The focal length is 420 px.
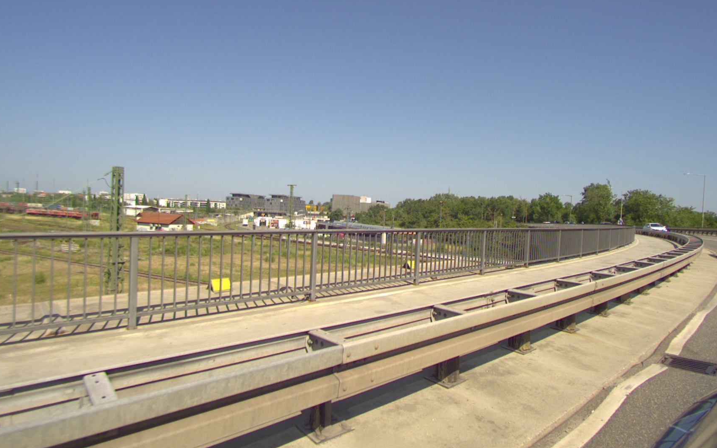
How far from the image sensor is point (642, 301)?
738 cm

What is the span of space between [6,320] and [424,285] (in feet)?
113

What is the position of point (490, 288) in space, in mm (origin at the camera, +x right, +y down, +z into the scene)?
(2369, 1119, 7597)

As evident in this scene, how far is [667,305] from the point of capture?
7.25 m

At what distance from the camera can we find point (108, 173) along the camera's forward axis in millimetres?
19131

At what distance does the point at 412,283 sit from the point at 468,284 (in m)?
1.09

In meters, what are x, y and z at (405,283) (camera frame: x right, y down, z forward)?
(0.85, 1.04, 7.58)

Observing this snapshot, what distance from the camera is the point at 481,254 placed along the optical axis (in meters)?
9.05

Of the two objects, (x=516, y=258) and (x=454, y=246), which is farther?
(x=516, y=258)

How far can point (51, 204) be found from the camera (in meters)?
17.1

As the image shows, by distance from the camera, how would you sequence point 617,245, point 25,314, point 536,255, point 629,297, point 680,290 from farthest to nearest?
point 25,314 > point 617,245 > point 536,255 > point 680,290 > point 629,297

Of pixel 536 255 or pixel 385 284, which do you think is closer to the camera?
pixel 385 284

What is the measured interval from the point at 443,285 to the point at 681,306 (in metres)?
4.01

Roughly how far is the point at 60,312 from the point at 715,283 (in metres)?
42.8

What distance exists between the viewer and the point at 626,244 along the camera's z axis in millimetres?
21299

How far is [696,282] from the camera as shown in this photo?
10.1 metres

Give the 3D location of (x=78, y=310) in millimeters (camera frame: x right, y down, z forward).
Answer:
(-24389, 7268, 35895)

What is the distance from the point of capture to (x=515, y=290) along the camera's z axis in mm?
7617

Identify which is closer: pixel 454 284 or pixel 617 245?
pixel 454 284

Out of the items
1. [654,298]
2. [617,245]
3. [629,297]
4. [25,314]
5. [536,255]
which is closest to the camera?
[629,297]

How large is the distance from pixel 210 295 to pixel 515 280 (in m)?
40.6

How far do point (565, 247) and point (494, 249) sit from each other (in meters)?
4.63

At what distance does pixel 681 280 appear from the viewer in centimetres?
1015
